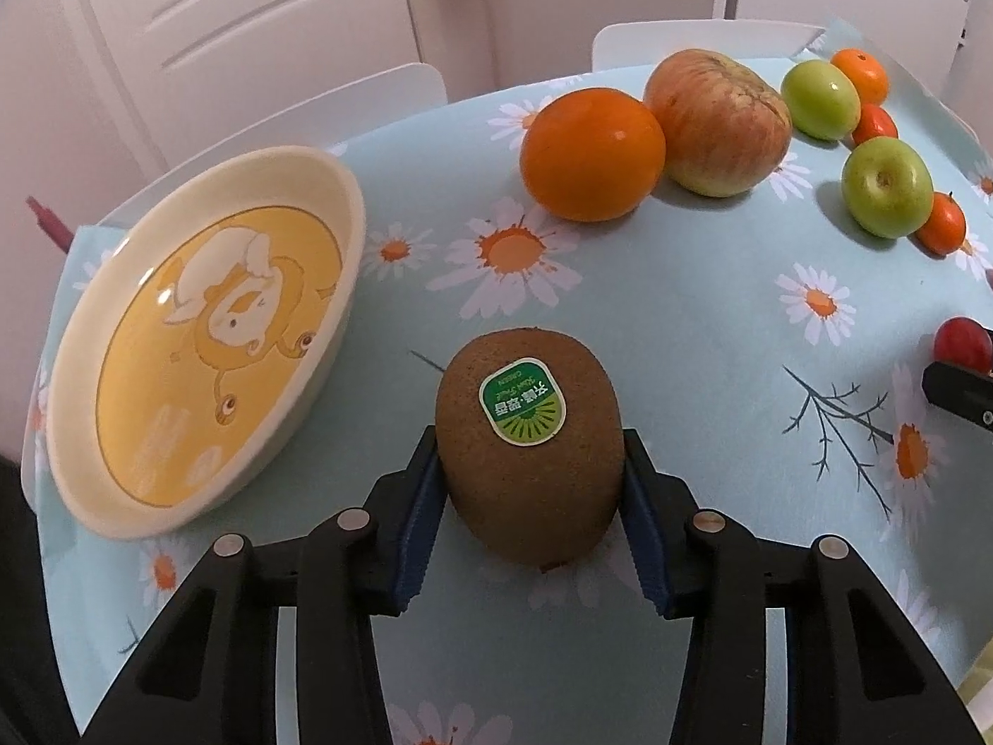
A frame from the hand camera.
The distance from the kiwi at (541, 505) to the larger red fruit at (725, 123) is fifteen centimetres.
